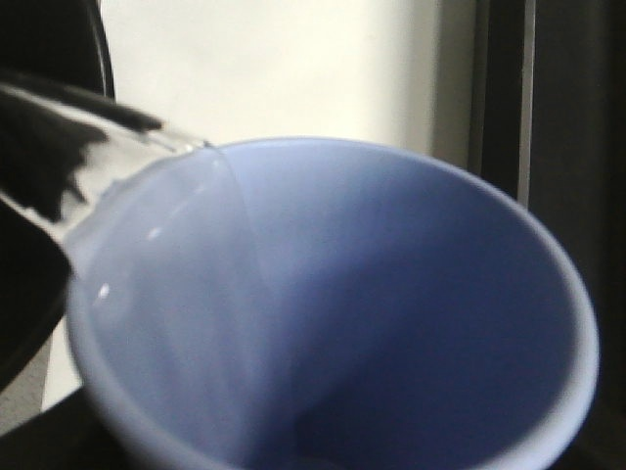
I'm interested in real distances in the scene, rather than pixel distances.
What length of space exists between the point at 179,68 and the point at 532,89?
0.917 ft

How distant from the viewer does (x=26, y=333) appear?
0.520 ft

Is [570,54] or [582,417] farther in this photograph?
[570,54]

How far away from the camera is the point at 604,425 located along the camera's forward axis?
0.071 meters

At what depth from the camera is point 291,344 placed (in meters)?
0.139

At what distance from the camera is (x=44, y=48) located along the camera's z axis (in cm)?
18.9

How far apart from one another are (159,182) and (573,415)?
0.091m

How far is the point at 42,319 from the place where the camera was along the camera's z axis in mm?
162

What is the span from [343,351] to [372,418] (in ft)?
0.071

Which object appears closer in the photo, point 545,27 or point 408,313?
point 408,313

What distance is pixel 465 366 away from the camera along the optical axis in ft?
0.328

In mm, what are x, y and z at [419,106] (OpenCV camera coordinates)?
(80, -93, 378)

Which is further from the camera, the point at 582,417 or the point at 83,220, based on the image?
the point at 83,220

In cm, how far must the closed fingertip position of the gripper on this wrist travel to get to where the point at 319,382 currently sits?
2.8

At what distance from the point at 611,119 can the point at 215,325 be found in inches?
12.27

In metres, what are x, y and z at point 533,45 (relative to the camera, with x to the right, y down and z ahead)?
(0.136, -0.112, 0.303)

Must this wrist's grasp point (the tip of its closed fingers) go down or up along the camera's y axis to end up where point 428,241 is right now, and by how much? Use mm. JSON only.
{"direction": "up", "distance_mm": 28}

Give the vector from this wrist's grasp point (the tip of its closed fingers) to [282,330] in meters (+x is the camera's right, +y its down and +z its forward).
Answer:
(-0.011, -0.001, 0.021)

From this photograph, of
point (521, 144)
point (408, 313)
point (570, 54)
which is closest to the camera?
point (408, 313)

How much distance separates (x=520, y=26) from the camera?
0.992ft

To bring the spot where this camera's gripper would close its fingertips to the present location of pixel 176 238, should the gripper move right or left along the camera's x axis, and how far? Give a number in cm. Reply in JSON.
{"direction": "left", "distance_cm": 3.4}

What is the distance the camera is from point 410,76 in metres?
0.381

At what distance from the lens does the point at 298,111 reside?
393 millimetres

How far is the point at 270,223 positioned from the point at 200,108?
0.984 feet

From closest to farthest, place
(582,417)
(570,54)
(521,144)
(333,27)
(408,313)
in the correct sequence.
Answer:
(582,417) → (408,313) → (521,144) → (570,54) → (333,27)

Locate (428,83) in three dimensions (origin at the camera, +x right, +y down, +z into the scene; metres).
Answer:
(0.088, -0.111, 0.378)

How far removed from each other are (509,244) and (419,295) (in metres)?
0.032
